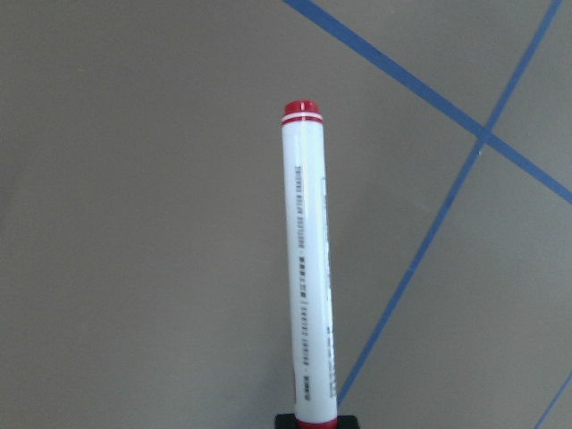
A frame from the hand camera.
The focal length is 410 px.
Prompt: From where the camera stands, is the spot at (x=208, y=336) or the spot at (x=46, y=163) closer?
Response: The spot at (x=46, y=163)

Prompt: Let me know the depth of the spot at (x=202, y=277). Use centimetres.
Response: Around 30.5 cm

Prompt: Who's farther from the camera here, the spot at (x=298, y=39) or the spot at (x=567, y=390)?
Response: The spot at (x=567, y=390)

